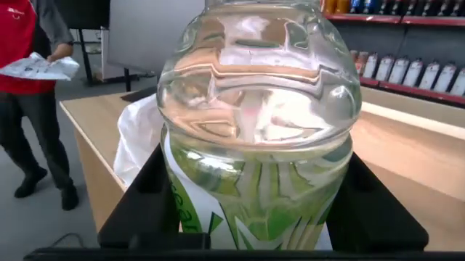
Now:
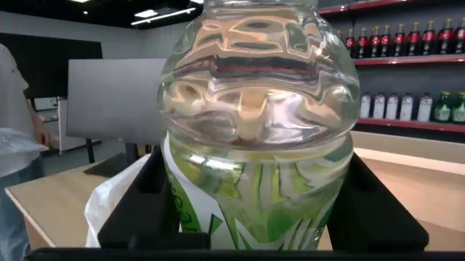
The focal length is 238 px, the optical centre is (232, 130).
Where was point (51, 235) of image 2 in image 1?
[94, 142]
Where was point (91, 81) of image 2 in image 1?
[131, 15]
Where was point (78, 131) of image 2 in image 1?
[117, 62]
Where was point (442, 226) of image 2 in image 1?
[438, 190]
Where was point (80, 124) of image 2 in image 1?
[120, 56]
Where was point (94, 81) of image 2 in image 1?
[133, 15]
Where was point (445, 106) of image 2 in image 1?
out of view
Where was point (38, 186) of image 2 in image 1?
[85, 106]
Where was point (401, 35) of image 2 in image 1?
out of view
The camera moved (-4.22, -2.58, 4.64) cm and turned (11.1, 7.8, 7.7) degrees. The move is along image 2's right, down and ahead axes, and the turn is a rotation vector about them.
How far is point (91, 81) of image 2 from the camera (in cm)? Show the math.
Match in image 1: (131, 15)
Lens distortion: small
Without the rotation = (131, 15) rotated by (-11.1, -7.8, -7.7) degrees = (87, 78)
Parallax in x = 87 − 91 = -4 px, too small to triangulate
Estimated depth ≈ 87.5 cm
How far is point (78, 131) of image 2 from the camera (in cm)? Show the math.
Match in image 1: (117, 62)
Lens distortion: small
Without the rotation = (117, 62) rotated by (-11.1, -7.8, -7.7) degrees = (73, 125)
Parallax in y = 125 − 131 = -6 px, too small to triangulate
Estimated depth ≈ 91.7 cm
